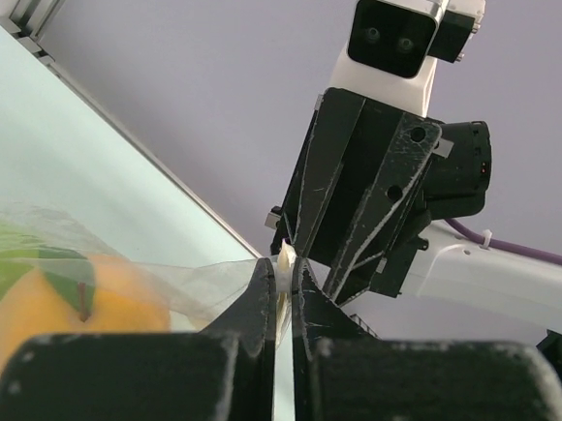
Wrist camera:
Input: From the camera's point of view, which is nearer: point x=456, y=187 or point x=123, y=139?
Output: The nearer one is point x=456, y=187.
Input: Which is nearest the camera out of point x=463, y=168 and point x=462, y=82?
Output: Going with point x=463, y=168.
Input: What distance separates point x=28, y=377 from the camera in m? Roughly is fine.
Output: I'd say 0.03 meters.
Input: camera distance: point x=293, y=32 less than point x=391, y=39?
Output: No.
